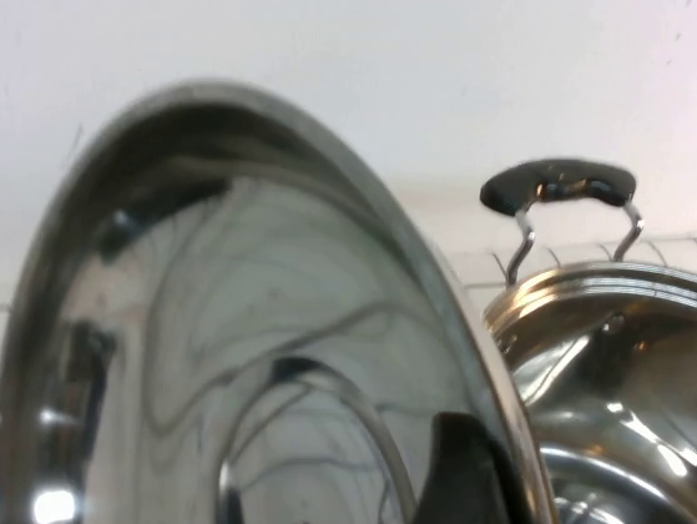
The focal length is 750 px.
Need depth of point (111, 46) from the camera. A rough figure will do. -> 344 millimeters
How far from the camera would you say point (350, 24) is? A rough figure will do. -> 365 millimeters
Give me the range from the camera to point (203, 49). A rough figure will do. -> 356 millimeters
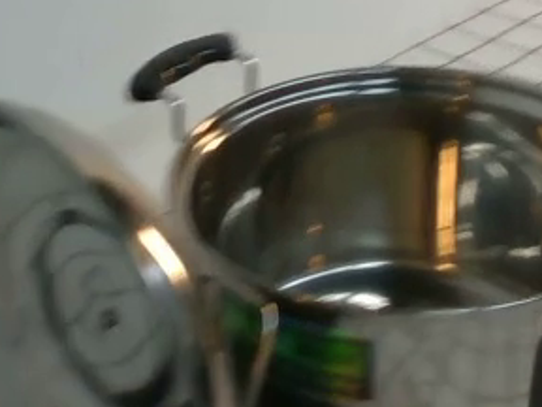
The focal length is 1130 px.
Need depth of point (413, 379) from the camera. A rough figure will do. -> 446 millimeters
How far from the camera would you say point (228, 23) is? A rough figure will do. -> 700 millimeters
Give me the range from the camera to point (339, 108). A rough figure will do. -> 615 millimeters
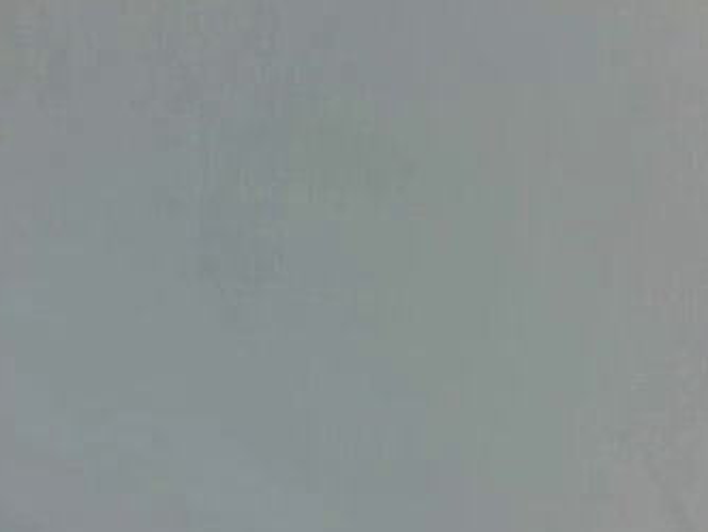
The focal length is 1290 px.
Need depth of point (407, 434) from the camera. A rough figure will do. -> 653 millimeters
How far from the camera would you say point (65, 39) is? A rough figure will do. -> 753 millimeters
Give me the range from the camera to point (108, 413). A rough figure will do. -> 761 millimeters
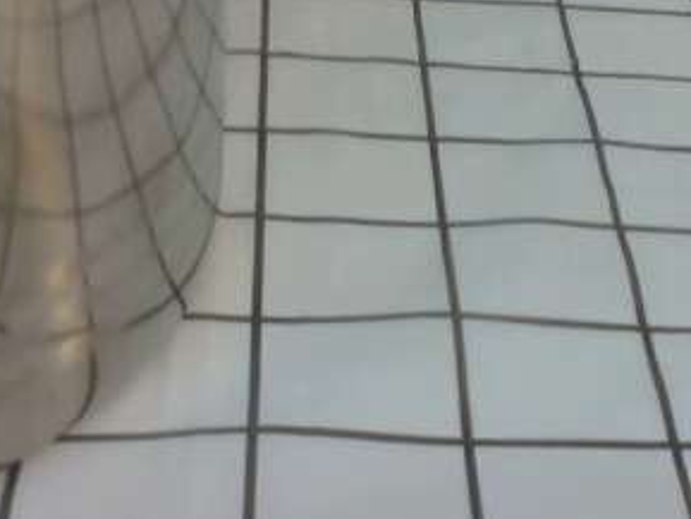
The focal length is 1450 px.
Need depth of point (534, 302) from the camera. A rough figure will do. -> 349 millimeters
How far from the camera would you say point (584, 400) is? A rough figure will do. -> 325 millimeters
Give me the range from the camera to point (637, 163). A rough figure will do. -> 394 millimeters
